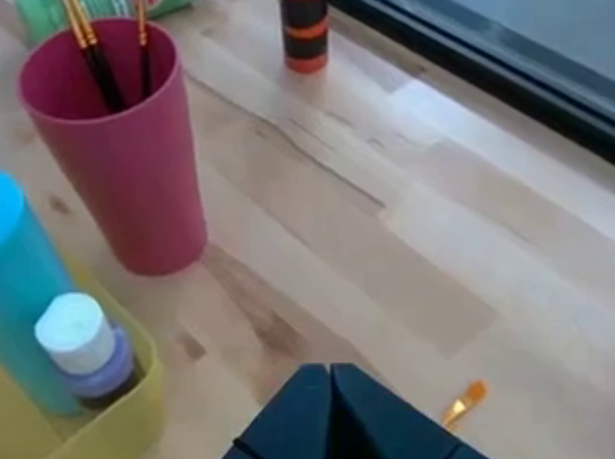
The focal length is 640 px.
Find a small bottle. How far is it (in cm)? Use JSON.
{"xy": [83, 342], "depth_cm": 24.4}
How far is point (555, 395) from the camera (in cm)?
32.3
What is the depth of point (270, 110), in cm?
45.6
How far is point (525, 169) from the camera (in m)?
0.407
